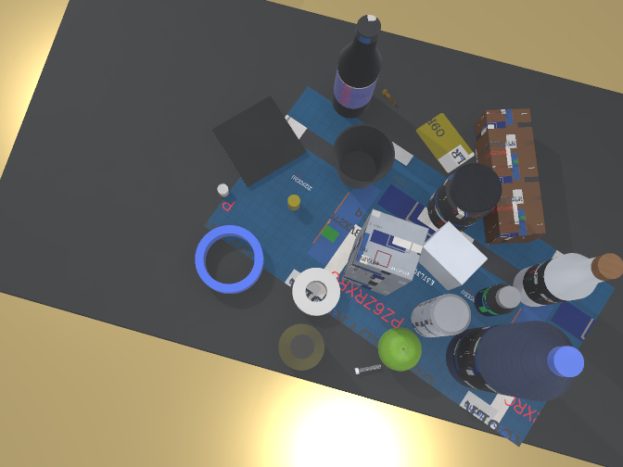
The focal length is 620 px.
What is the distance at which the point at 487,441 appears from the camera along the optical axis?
1621mm

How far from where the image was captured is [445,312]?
799 mm

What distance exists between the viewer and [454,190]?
2.712 ft

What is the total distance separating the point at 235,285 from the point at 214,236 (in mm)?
80

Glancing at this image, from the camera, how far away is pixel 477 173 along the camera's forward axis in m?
0.832

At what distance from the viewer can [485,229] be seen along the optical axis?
954 millimetres

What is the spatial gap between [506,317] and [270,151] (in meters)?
0.438

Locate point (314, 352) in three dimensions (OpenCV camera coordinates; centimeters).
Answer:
(0.4, 15.2, 79.3)

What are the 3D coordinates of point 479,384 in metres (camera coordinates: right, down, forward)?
(0.217, 0.195, 0.805)

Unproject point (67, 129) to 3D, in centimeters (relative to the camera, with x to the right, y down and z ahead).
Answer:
(-38.6, -16.5, 96.7)

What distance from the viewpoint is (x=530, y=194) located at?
90.3cm

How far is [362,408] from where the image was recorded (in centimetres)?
162.5

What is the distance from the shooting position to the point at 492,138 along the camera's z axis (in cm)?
91.7

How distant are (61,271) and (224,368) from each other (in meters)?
0.781

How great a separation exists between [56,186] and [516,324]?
695 millimetres

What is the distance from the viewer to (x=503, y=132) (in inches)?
36.18

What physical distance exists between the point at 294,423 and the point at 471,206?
38.76 inches

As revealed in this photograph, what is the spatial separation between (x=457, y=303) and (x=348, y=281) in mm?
184
